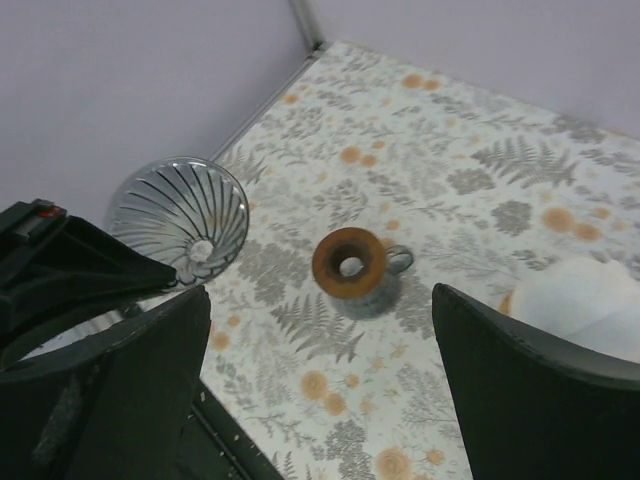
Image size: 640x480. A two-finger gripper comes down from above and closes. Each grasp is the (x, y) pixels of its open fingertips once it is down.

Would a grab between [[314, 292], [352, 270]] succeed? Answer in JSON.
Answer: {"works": true}

